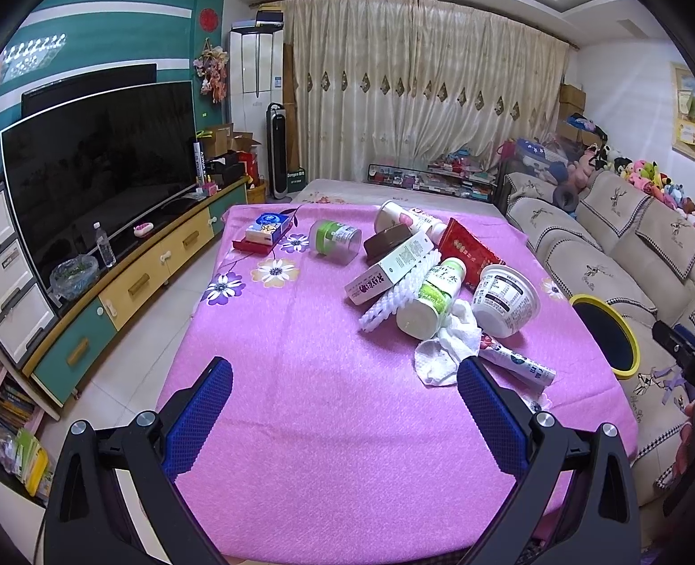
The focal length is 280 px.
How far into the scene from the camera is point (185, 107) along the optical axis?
1420mm

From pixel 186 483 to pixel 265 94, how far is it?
2.772m

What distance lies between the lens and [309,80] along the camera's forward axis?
2.300m

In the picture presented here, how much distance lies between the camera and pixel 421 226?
432mm

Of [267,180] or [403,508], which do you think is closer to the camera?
[403,508]

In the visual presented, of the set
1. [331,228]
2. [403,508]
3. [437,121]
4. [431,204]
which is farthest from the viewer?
[437,121]

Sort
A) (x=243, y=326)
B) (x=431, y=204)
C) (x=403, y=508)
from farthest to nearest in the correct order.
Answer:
1. (x=431, y=204)
2. (x=243, y=326)
3. (x=403, y=508)

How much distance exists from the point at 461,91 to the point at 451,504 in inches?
121.31

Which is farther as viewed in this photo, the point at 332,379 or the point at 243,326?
the point at 243,326

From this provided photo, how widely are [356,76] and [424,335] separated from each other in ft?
9.546

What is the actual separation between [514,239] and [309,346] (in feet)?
1.626

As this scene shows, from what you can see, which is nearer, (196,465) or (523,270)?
(196,465)

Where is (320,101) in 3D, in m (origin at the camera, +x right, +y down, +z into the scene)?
(-0.268, -1.895, 2.424)

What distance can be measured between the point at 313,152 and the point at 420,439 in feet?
9.929

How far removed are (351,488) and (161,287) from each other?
1.714 metres

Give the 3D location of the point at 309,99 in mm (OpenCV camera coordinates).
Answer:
(-393, -1933, 2428)

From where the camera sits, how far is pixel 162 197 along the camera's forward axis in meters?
1.504

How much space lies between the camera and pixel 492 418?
0.076 m

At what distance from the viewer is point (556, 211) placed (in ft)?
4.960

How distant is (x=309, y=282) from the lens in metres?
0.386

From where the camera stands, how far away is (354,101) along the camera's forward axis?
2.409 m

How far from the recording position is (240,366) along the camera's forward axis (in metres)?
0.266

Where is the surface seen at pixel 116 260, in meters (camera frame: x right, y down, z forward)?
(-1.147, -0.115, 1.010)
